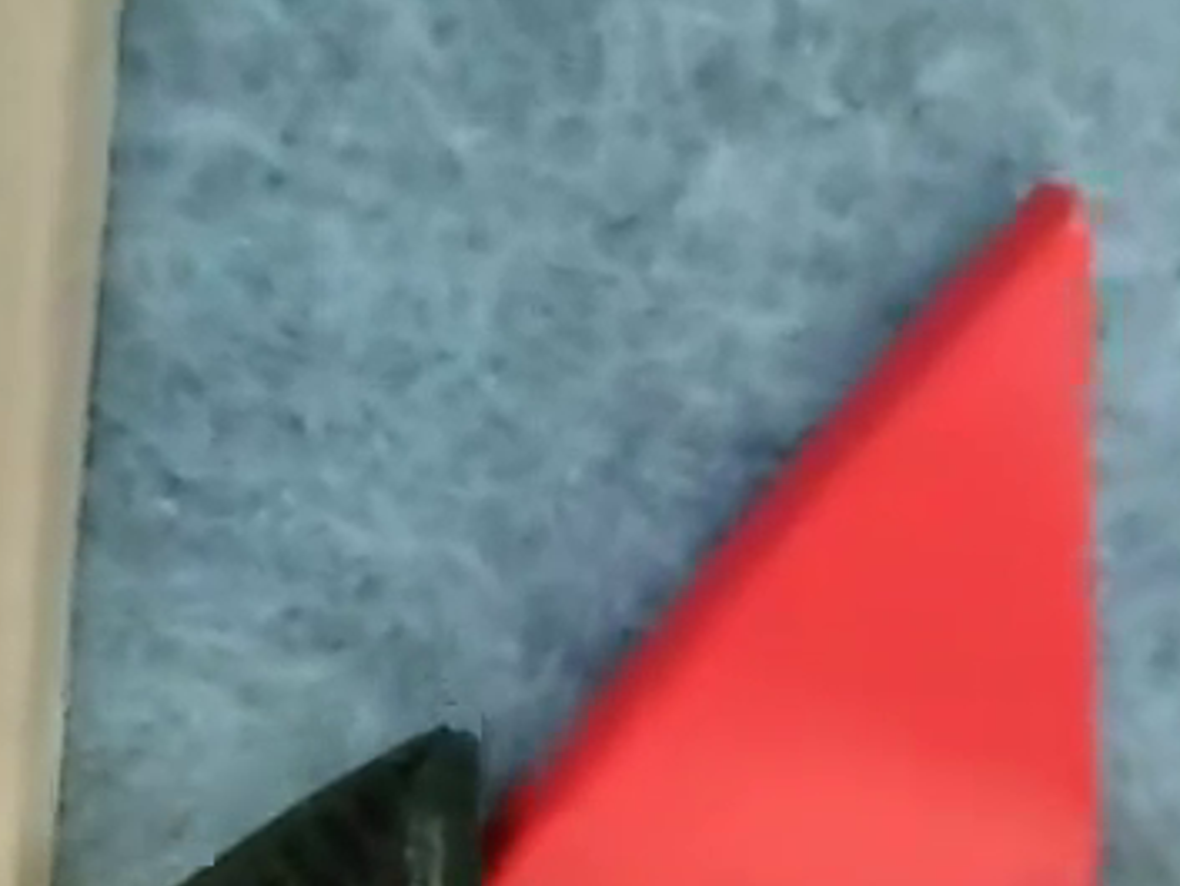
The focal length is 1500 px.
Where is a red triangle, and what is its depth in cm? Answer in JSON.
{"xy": [874, 727], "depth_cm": 10.8}
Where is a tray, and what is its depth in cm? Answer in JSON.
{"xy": [18, 359], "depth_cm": 10.0}
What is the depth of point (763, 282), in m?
0.106
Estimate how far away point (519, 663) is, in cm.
11.8
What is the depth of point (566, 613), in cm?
11.6
